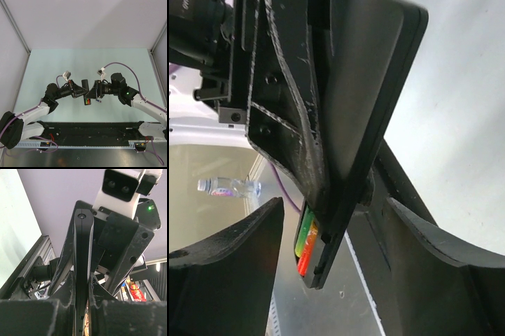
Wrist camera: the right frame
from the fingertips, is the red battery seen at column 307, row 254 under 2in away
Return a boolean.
True
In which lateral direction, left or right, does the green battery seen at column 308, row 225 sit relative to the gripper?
left
